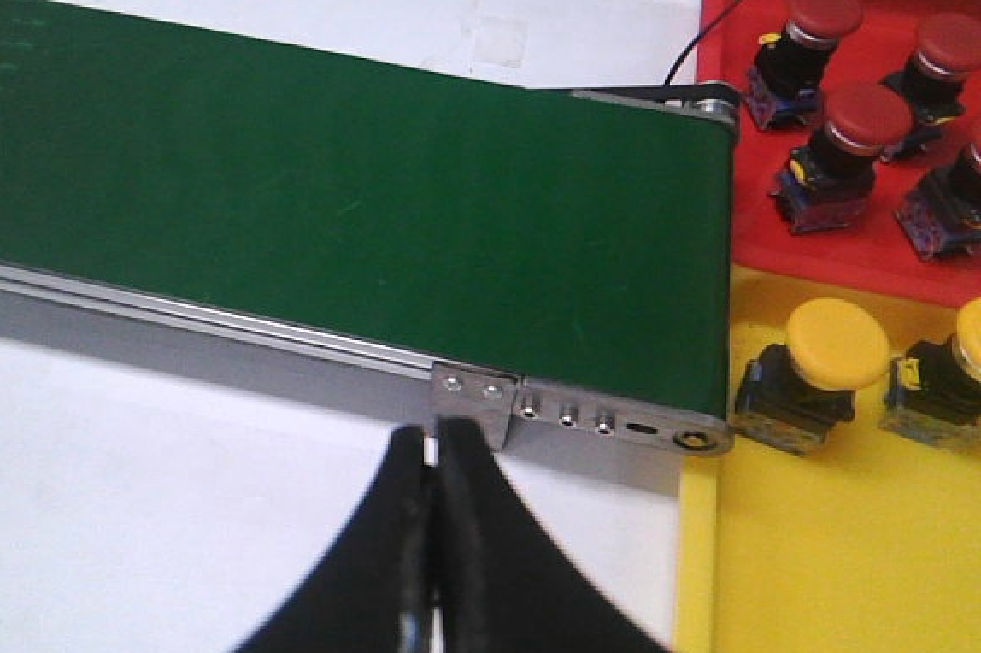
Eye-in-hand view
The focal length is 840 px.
Of the yellow tray seen at (831, 573) and the red button seen at (822, 9), the object with the smaller distance to the gripper's fingertips is the yellow tray.
Along the image's vertical axis, the yellow tray seen at (831, 573) is displaced from the yellow button seen at (838, 346) in this direction: down.
Horizontal side of the yellow button seen at (838, 346) where the fingertips appear: left
